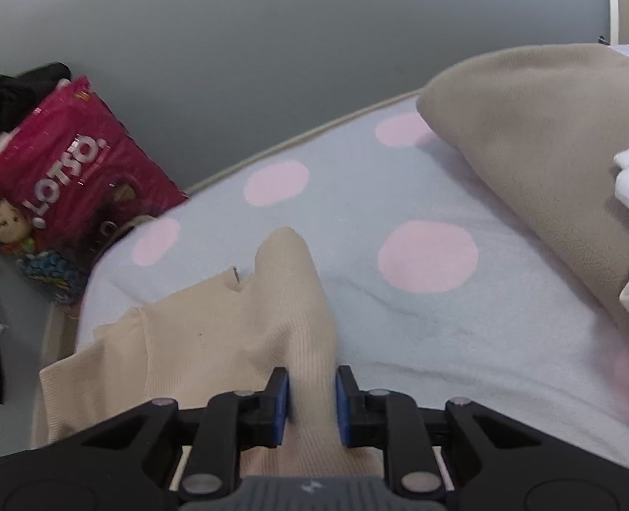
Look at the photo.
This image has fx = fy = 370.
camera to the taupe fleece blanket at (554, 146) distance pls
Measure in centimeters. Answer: Estimated at 22 cm.
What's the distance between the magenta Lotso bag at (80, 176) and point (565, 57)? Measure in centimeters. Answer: About 100 cm, straight-line.
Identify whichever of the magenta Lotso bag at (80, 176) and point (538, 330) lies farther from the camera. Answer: The magenta Lotso bag at (80, 176) is deeper.
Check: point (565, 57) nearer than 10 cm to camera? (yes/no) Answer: No.
